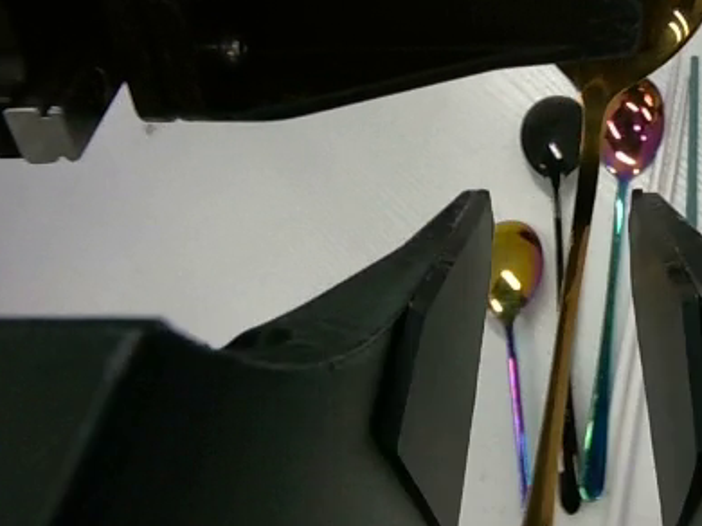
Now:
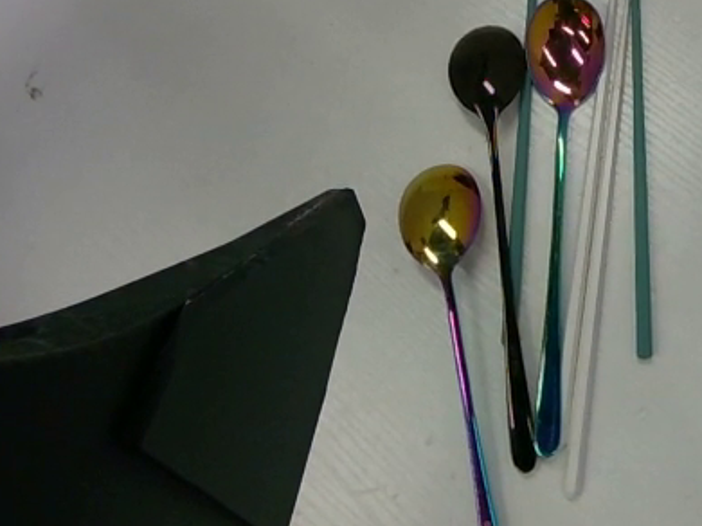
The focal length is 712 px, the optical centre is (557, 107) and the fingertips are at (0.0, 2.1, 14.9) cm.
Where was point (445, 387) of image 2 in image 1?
[501, 429]
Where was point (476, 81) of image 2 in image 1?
[544, 146]
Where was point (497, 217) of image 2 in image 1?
[557, 272]
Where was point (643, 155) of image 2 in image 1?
[694, 225]
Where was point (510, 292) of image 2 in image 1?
[565, 344]
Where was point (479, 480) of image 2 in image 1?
[526, 514]
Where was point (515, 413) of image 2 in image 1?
[564, 458]
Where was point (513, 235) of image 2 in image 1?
[570, 290]
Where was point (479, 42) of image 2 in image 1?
[549, 110]
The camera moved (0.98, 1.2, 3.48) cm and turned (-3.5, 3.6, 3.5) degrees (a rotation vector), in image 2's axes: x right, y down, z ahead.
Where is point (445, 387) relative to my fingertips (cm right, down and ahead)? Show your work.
In image 1: (501, 429)
Lens distortion: small
With the camera's turn undone = (501, 429) rotated by (3.5, -3.6, -3.5) degrees = (476, 384)
Parallax in x = 476 - 445 = 31 px
Pixels from centre = 476 - 557 = -81 px
Depth = (focal length · move right - pixels from centre · move ahead) / parallax = (712 · 0.98 - (-81) · 3.48) / 31 = (697.76 - (-281.88)) / 31 = 979.64 / 31 = 31.6 cm
Right of the camera = (x - centre x) · depth / focal length = (445 - 557) · 31.6 / 712 = -5.0 cm
Down from the camera = (y - centre y) · depth / focal length = (387 - 107) · 31.6 / 712 = 12.4 cm
From the fingertips = (right, down, depth) - fingertips = (-5.0, 12.4, 31.6) - (0.0, 2.1, 14.9) = (-5.0, 10.3, 16.7) cm
Would the fingertips close on that exact spot? no
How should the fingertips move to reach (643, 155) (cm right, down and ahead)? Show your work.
In image 1: (694, 225)
Lens distortion: small
With the camera's turn undone = (694, 225) rotated by (3.5, -3.6, -3.5) degrees = (653, 173)
Parallax in y = 173 - 155 = 18 px
Pixels from centre = 173 - 107 = 66 px
Depth = (focal length · move down - pixels from centre · move ahead) / parallax = (712 · 1.2 - 66 · 3.48) / 18 = (854.4 - 229.68) / 18 = 624.72 / 18 = 34.7 cm
Right of the camera = (x - centre x) · depth / focal length = (643 - 557) · 34.7 / 712 = 4.2 cm
Down from the camera = (y - centre y) · depth / focal length = (155 - 107) · 34.7 / 712 = 2.3 cm
From the fingertips = (right, down, depth) - fingertips = (4.2, 2.3, 34.7) - (0.0, 2.1, 14.9) = (4.2, 0.2, 19.8) cm
Would the fingertips close on that exact spot? no
